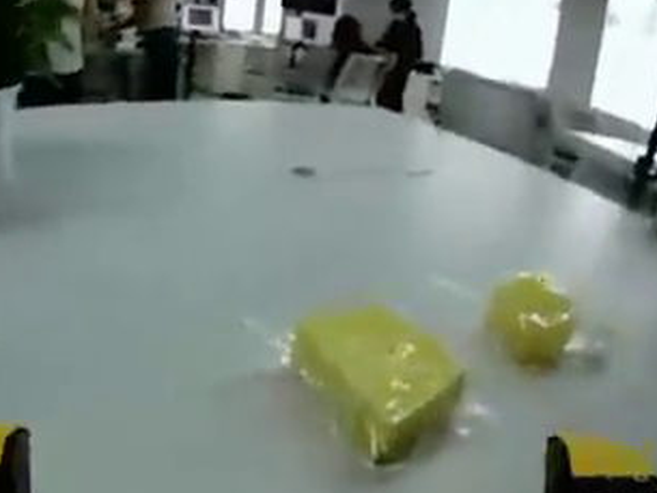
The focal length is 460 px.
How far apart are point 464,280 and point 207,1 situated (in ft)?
11.917

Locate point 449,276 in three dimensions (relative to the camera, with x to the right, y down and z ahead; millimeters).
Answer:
(122, 31, 450)

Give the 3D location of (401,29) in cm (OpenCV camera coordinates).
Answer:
(64.0, -179.4, 346.9)

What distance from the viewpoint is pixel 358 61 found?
10.151ft

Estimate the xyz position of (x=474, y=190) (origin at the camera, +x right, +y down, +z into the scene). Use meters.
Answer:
(0.253, -0.093, 0.755)

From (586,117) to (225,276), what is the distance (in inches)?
193.11

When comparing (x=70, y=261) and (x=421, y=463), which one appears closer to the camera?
(x=421, y=463)

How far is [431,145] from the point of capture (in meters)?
1.038

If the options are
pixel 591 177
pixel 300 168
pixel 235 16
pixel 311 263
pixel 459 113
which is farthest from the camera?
pixel 235 16

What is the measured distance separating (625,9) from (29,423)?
17.801ft

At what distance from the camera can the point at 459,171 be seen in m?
0.854

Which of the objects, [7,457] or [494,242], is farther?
[494,242]

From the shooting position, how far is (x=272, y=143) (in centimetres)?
81.2

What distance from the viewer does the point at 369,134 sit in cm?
102.5

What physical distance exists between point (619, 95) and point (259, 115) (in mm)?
4505

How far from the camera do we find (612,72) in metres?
3.903

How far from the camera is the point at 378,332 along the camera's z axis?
27.6 cm

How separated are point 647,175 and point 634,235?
0.353 meters

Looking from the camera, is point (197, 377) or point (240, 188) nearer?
point (197, 377)

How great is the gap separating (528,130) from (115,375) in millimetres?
1764

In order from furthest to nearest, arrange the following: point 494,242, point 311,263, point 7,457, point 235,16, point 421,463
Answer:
point 235,16, point 494,242, point 311,263, point 421,463, point 7,457

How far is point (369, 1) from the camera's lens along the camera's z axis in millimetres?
6068

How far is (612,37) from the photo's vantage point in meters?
3.811
